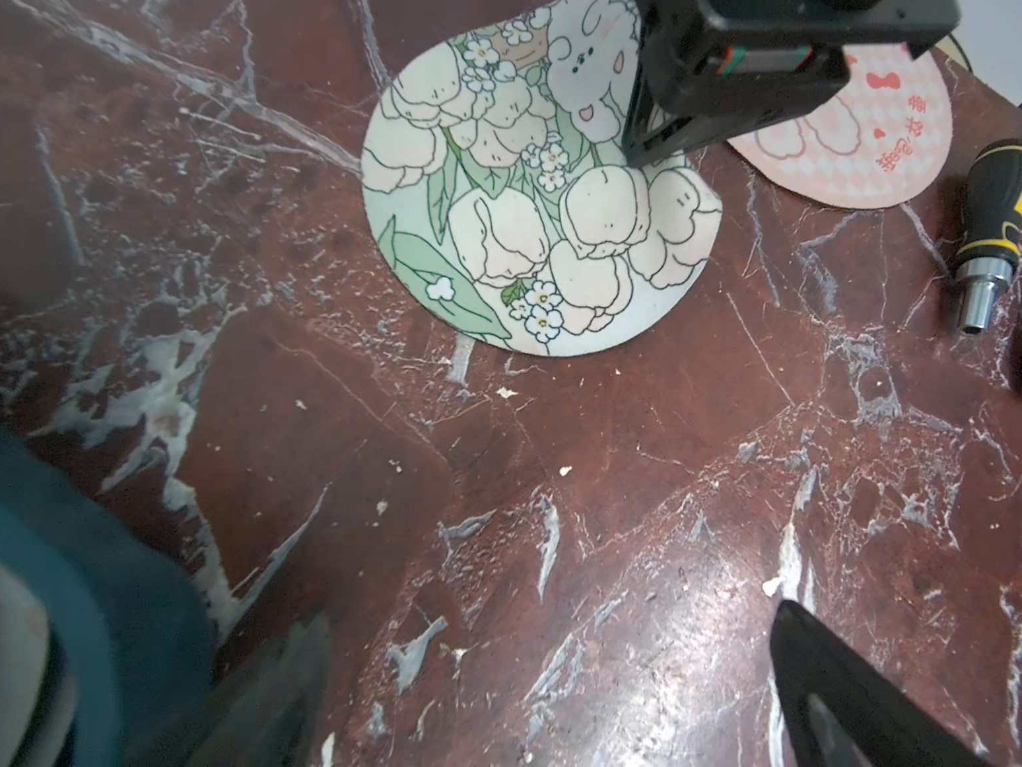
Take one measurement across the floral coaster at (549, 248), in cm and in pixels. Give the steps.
Real span ~ 17.8 cm
Edges: (467, 33), (603, 349)
Span in the image = sqrt((603 - 467)**2 + (349 - 33)**2) = 344 px
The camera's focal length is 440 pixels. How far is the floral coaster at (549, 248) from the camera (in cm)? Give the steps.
Depth = focal length * real span / span in the image = 440 * 17.8 / 344 = 22.8 cm
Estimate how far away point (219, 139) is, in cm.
20.3
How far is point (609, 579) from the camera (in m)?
0.18
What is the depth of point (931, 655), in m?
0.20
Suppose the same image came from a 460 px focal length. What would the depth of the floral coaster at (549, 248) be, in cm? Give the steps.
Depth = focal length * real span / span in the image = 460 * 17.8 / 344 = 23.8 cm
